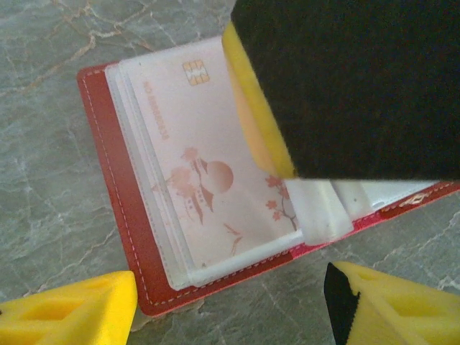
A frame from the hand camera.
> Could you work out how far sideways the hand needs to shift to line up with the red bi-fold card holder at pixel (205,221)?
0.9 centimeters to the left
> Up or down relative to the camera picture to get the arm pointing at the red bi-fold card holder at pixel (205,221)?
up
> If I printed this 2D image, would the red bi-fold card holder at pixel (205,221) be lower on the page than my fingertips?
no
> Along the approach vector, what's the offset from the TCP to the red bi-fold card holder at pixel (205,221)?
1.6 centimeters
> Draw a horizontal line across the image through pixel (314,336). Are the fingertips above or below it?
above
